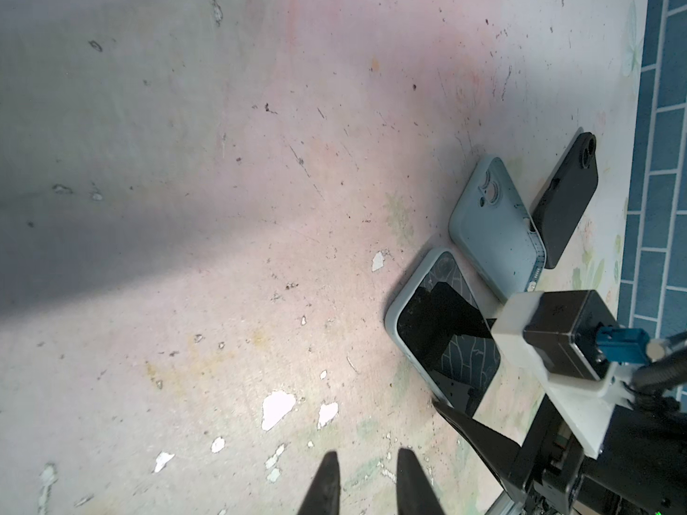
Q1. In the frame, is the cased phone at (x=445, y=324) to the right or to the left of the black case at (x=568, y=202)? Format: JSON
A1. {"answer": "left"}

Q2. vertically in the picture, does the black case at (x=568, y=202) go down or up to reach the cased phone at (x=445, y=324)? Format: JSON
A2. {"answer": "down"}

